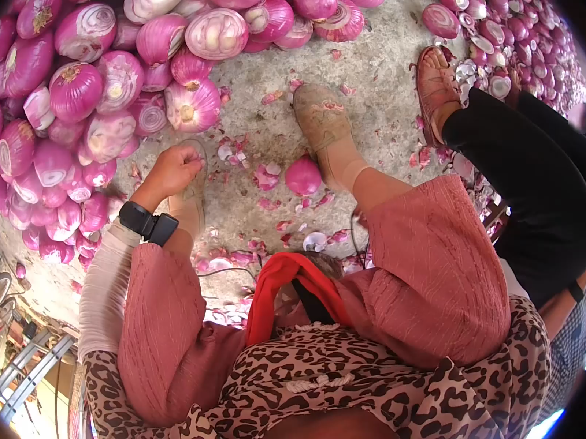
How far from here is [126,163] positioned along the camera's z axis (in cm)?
38.4

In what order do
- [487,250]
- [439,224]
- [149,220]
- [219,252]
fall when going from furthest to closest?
[219,252], [149,220], [439,224], [487,250]

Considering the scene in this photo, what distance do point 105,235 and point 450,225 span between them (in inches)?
16.06

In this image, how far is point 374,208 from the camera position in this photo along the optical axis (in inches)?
10.76

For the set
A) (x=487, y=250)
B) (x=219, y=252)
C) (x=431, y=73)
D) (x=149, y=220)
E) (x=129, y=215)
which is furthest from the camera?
(x=219, y=252)

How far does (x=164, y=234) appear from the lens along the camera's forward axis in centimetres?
29.2

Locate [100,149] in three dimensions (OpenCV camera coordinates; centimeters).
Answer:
(-28.3, -10.2, 23.0)

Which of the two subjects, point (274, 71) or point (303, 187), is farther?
point (303, 187)

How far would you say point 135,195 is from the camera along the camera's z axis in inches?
10.58

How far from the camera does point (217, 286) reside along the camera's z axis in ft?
2.231

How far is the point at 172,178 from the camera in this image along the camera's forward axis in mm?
288

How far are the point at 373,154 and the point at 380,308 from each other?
15.60 inches

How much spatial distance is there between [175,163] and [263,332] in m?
0.284

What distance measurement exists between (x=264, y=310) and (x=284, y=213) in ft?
0.889

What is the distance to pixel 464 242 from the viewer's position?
0.148 metres

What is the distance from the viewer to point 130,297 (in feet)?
0.618

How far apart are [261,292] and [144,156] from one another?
0.365 m

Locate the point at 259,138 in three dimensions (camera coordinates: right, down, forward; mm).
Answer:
(-65, -158, 417)

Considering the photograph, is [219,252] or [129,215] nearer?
[129,215]

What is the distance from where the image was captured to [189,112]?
293mm

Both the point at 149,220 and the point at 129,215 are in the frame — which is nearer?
the point at 129,215

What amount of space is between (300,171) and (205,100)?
0.698ft

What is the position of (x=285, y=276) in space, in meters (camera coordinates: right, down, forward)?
(-0.012, 0.092, 0.353)
